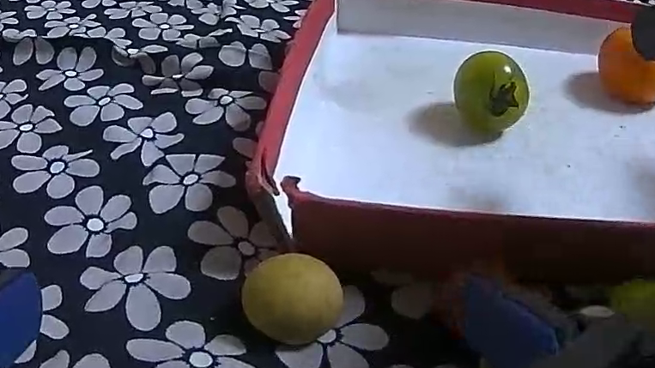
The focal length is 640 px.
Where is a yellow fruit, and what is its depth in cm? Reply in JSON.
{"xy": [294, 297], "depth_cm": 16.5}
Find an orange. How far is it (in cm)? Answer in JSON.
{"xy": [638, 80], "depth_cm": 27.1}
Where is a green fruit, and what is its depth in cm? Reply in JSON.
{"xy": [489, 84], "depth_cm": 25.0}
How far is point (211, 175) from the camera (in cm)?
23.7
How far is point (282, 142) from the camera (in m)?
0.217
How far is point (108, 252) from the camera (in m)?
0.206
